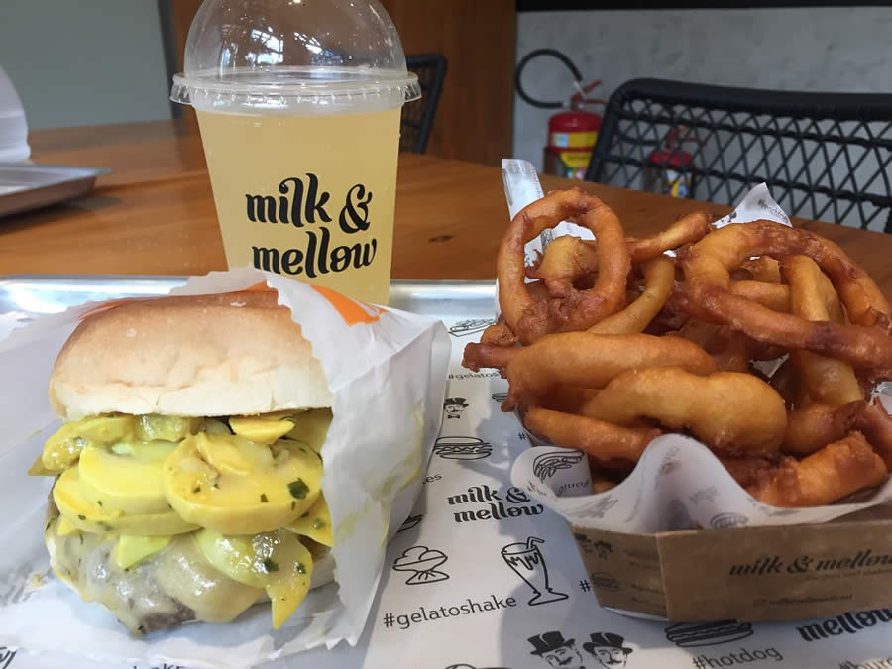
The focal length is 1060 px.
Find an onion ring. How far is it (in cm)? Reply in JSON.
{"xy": [593, 362], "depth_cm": 34.3}
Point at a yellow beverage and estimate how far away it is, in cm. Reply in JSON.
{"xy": [307, 195], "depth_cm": 47.6}
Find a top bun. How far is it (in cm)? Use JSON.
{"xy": [188, 360], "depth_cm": 37.2}
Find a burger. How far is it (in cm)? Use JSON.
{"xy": [187, 460], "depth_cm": 35.8}
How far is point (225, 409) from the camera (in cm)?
36.8
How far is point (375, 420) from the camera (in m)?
0.366
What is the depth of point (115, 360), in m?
0.377
